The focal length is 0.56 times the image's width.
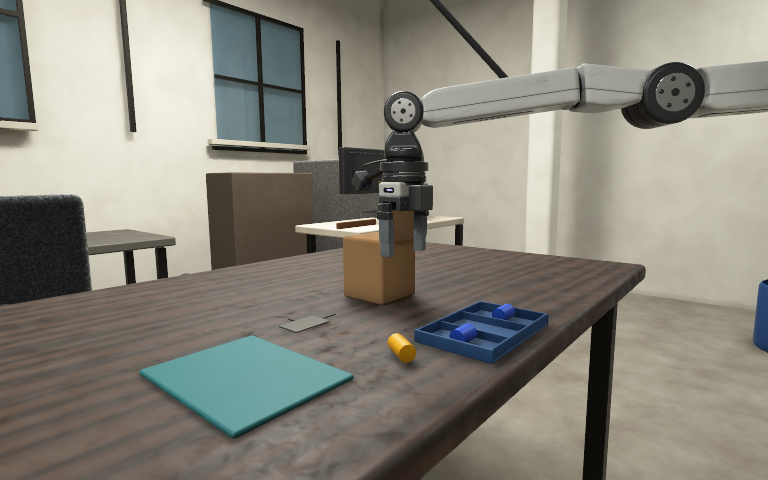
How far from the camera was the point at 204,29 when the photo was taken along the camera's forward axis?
3.772m

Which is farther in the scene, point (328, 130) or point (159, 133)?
point (328, 130)

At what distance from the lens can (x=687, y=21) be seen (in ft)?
11.594

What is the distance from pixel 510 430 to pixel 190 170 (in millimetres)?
3257

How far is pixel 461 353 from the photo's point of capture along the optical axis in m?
0.660

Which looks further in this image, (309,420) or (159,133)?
(159,133)

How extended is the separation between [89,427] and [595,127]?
4426mm

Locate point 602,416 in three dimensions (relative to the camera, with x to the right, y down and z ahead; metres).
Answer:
(0.684, 0.553, 1.369)

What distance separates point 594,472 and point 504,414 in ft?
1.871

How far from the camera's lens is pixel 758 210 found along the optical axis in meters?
3.379

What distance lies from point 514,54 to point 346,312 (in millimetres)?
4364

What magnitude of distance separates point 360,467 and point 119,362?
440 mm

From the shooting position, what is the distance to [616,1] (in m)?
3.838

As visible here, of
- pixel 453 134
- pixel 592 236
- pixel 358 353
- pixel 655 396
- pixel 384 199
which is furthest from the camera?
pixel 453 134

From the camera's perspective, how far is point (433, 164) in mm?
5245

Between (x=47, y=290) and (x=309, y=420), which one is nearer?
(x=309, y=420)

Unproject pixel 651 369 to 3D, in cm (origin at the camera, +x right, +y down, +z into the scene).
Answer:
(147.2, 71.2, 240.6)

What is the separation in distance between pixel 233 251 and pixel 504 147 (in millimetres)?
3035

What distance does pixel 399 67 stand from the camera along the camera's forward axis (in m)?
5.411

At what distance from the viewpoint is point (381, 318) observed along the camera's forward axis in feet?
2.759

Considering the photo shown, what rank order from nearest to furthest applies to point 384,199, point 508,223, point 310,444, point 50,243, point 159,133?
point 310,444 < point 384,199 < point 50,243 < point 159,133 < point 508,223

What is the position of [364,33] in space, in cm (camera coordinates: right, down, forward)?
(-23.4, -248.0, 525.3)

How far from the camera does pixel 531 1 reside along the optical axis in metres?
4.305
